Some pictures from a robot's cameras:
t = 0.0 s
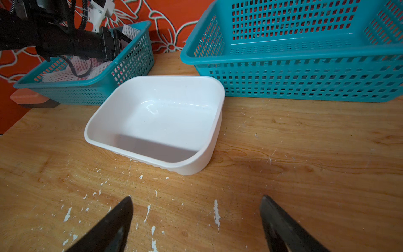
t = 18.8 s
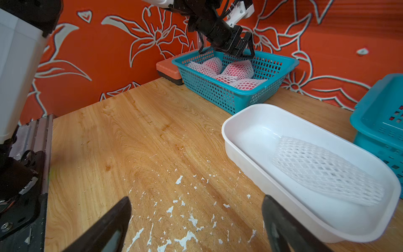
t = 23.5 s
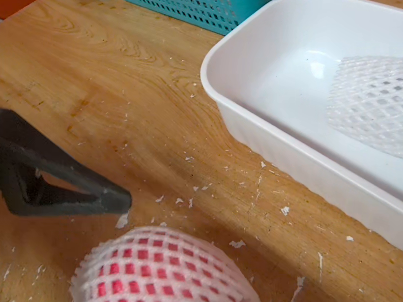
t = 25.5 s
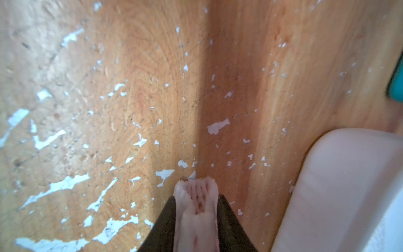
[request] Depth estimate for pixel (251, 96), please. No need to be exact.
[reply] Around 12cm.
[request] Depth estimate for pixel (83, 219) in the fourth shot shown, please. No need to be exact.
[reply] Around 10cm.
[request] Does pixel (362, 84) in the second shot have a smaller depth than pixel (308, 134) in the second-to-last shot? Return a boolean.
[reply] False
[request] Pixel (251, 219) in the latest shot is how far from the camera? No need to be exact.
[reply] Around 17cm.
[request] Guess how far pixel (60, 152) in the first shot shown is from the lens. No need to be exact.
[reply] Around 35cm.
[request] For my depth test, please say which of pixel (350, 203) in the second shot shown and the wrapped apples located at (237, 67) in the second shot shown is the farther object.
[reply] The wrapped apples located at (237, 67) in the second shot shown.
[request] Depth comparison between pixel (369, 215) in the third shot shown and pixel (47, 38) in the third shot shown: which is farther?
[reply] Pixel (47, 38) in the third shot shown.
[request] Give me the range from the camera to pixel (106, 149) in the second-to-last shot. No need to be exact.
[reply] Around 35cm.
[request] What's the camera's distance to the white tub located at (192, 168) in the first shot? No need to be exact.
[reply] Around 19cm.
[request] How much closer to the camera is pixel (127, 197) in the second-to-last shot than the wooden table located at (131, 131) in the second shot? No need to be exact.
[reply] 24cm.
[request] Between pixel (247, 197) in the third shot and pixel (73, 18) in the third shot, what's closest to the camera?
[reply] Pixel (247, 197) in the third shot.
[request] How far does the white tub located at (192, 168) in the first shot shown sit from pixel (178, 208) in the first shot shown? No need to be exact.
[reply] Around 6cm.
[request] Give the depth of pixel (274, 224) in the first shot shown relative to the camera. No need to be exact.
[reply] Around 8cm.
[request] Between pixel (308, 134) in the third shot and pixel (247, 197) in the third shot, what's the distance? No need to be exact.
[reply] Around 8cm.
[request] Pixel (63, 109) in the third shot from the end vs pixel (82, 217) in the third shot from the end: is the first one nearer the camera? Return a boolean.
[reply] False
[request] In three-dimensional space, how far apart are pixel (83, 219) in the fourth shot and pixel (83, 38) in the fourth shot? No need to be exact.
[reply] Around 11cm.
